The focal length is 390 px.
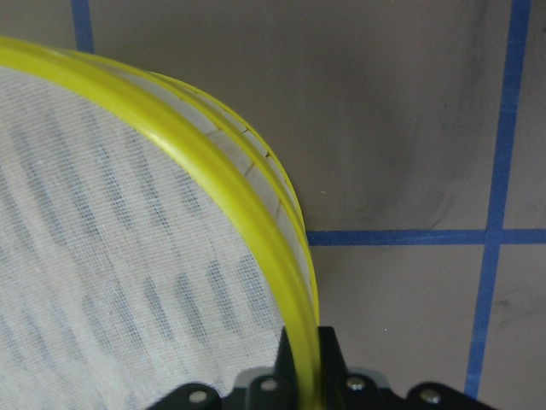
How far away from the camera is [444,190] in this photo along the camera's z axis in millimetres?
237

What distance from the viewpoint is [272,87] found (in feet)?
0.739

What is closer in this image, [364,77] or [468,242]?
[364,77]

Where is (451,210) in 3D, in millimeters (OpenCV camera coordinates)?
(106, 5, 240)

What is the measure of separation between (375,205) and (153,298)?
144 mm

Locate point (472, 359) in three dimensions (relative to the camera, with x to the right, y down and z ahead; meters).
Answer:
(0.132, 0.107, 0.268)

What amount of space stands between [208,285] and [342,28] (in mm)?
156

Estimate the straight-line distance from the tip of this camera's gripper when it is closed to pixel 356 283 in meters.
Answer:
0.104

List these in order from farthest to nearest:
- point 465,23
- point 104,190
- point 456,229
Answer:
point 456,229 → point 465,23 → point 104,190

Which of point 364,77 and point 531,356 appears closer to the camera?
point 364,77

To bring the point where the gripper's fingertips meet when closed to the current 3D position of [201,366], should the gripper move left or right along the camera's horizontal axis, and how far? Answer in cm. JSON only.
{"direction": "left", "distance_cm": 4.1}

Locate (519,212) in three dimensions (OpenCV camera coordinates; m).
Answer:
(0.147, 0.006, 0.239)

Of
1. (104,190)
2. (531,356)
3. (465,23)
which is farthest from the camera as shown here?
(531,356)

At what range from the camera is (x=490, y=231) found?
24.3 cm

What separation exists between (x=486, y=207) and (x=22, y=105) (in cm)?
24.1

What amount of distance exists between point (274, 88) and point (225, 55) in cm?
3.3

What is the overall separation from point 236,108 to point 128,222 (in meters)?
0.108

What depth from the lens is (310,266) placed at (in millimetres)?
200

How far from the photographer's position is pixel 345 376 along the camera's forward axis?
0.116 metres

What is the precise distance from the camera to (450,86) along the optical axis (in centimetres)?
22.1

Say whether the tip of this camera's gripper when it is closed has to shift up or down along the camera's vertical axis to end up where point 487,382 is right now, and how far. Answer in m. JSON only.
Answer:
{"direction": "down", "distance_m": 0.065}

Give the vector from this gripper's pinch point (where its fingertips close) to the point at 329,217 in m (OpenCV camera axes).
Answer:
(0.021, -0.051, 0.085)

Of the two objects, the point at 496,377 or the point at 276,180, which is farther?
the point at 496,377

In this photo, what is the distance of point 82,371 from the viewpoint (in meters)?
0.166

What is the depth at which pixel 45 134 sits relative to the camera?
13.6 centimetres

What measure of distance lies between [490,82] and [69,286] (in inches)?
9.21

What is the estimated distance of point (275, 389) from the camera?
0.359 ft
